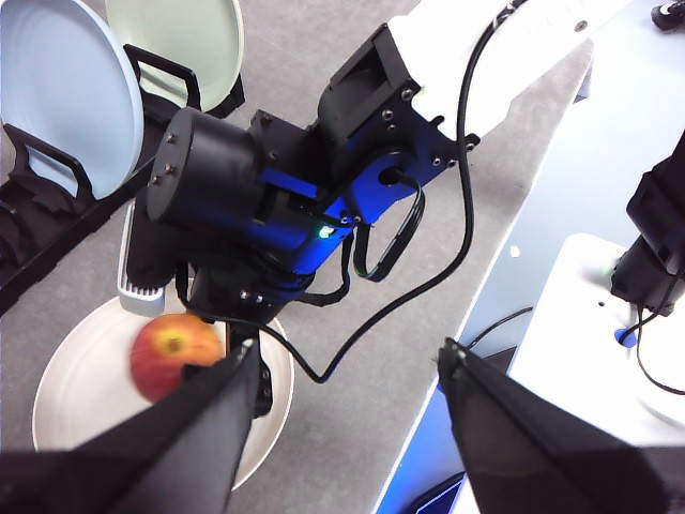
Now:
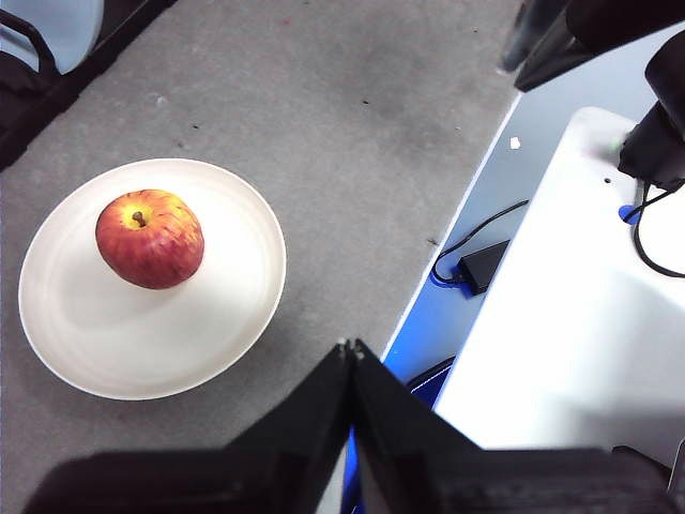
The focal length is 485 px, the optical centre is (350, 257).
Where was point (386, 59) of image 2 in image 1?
hidden
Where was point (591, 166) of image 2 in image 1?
[585, 290]
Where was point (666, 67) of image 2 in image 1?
[646, 205]
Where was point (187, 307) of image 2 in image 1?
hidden
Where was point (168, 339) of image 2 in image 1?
hidden
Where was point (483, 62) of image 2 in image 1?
[479, 192]
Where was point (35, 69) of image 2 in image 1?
[74, 194]
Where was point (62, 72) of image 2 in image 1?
[98, 197]
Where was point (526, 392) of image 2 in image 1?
out of view
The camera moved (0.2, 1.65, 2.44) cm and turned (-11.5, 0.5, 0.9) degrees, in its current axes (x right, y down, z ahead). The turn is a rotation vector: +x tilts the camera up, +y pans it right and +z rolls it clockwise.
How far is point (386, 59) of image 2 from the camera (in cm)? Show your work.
Match in image 1: hidden, so can't triangulate
Depth ≈ 50.6 cm
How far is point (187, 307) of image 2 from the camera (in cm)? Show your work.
Match in image 1: hidden, so can't triangulate
Depth ≈ 39.0 cm
